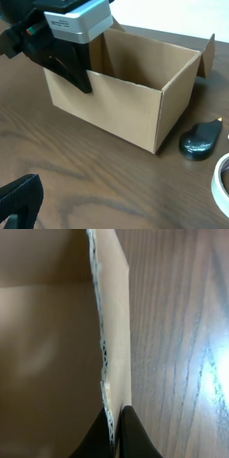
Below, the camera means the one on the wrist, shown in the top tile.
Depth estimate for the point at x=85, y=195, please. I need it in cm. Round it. 26 cm
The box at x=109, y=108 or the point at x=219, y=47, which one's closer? The box at x=109, y=108
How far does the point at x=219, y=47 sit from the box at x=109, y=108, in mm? 433 mm
